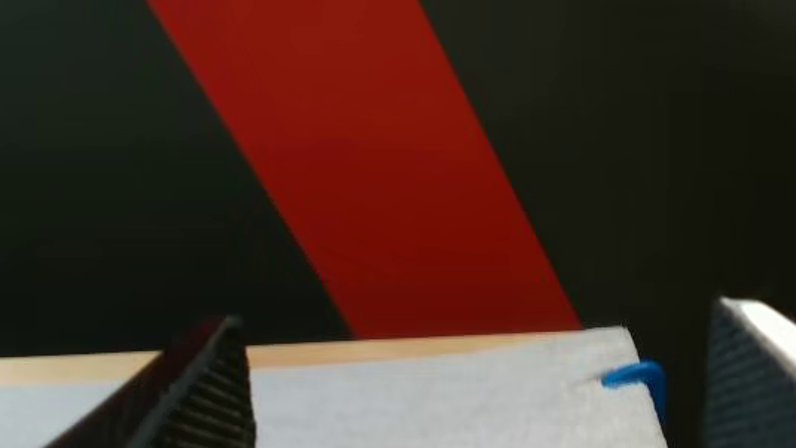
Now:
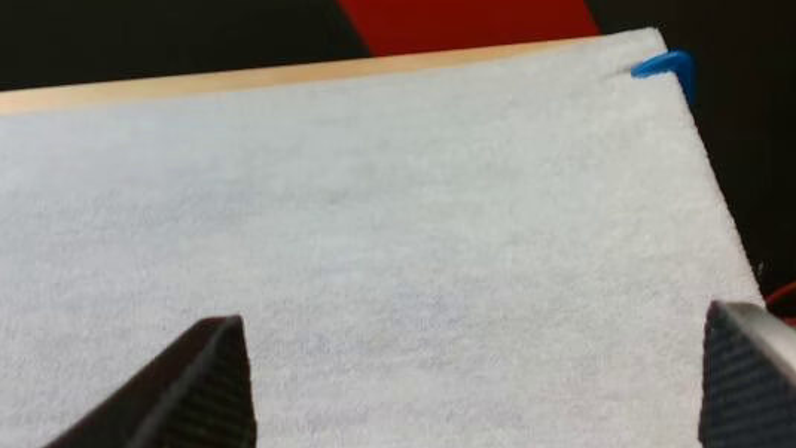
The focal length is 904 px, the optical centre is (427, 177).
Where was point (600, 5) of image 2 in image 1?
[569, 276]
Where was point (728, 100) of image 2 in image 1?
[698, 374]
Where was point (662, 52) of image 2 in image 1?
[633, 361]
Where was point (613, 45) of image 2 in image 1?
[584, 345]
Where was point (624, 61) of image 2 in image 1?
[594, 367]
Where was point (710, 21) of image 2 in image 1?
[678, 297]
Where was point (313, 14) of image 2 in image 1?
[280, 269]
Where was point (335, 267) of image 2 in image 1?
out of view
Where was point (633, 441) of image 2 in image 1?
out of view
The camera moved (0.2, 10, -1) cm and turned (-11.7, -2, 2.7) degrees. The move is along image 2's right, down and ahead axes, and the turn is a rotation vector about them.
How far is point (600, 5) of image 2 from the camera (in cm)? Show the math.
Same point in image 1: (569, 276)
Lens distortion: small
Without the rotation = (569, 276) rotated by (11.7, 2, -2.7) degrees = (602, 83)
Disparity in y = 83 − 5 = 78 px
Pixels from centre = 83 − 177 = -94 px
Depth = (focal length × move down − pixels from centre × move ahead) / disparity = (904 × 10 − (-94) × (-1)) / 78 = (9040 − 94) / 78 = 8946 / 78 = 114.7 cm
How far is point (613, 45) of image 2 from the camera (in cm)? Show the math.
Same point in image 1: (584, 345)
Lens distortion: small
Without the rotation = (584, 345) rotated by (11.7, 2, -2.7) degrees = (617, 151)
Disparity in y = 151 − 45 = 106 px
Pixels from centre = 151 − 177 = -26 px
Depth = (focal length × move down − pixels from centre × move ahead) / disparity = (904 × 10 − (-26) × (-1)) / 106 = (9040 − 26) / 106 = 9014 / 106 = 85.0 cm
